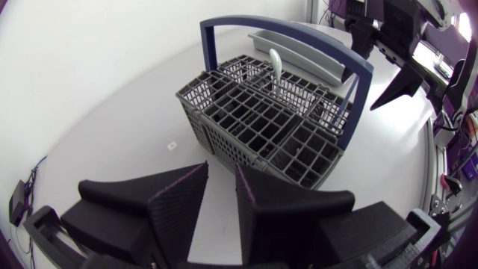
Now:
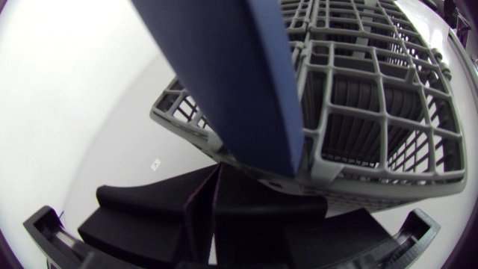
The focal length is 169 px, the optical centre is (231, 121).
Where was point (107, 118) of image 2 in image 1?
[121, 88]
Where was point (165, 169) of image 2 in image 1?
[180, 151]
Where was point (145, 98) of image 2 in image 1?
[166, 86]
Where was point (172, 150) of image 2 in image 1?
[188, 139]
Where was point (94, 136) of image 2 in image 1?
[103, 99]
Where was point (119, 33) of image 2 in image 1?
[159, 17]
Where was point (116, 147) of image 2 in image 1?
[130, 119]
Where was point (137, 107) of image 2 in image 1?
[157, 91]
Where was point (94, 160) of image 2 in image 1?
[100, 121]
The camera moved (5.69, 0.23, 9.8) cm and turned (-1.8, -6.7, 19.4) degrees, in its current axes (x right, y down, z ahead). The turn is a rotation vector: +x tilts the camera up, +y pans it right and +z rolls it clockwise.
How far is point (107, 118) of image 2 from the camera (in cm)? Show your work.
Same point in image 1: (121, 88)
Lens distortion: too large to triangulate
Estimated depth ≈ 46.4 cm
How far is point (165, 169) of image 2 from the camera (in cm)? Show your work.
Same point in image 1: (180, 151)
Lens distortion: too large to triangulate
Estimated depth ≈ 22.5 cm
